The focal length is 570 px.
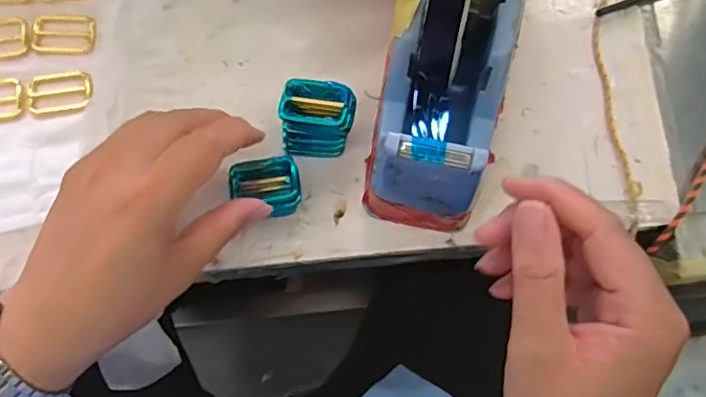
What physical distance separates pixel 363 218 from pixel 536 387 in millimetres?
177

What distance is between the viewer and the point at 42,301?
11.11 inches

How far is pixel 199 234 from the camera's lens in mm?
323

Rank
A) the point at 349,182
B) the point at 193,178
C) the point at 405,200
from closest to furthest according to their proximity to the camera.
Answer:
1. the point at 193,178
2. the point at 405,200
3. the point at 349,182

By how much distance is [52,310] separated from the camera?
0.280 metres

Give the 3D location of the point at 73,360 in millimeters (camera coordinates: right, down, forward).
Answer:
(-145, 84, 289)

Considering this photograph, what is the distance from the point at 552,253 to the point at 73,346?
9.43 inches

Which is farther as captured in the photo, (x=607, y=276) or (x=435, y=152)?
(x=435, y=152)

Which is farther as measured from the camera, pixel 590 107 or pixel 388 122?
pixel 590 107

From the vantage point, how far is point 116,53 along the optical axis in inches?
16.37

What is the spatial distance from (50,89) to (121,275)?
0.211 metres

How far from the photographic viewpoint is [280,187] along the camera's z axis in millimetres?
373

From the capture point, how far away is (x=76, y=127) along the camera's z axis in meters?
0.405

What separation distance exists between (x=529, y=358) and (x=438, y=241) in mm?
147

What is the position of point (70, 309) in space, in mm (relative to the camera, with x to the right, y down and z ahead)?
(-141, 56, 279)

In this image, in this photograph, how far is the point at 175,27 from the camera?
42.7 centimetres

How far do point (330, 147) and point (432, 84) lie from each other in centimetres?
9.1

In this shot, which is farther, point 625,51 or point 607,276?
point 625,51

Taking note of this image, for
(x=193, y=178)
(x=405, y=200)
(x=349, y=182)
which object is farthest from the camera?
(x=349, y=182)

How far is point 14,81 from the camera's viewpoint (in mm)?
423

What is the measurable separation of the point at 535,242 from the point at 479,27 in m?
0.158

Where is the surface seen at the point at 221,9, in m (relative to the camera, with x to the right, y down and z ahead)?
(-0.098, -0.140, 0.440)

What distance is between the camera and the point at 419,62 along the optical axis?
347 millimetres
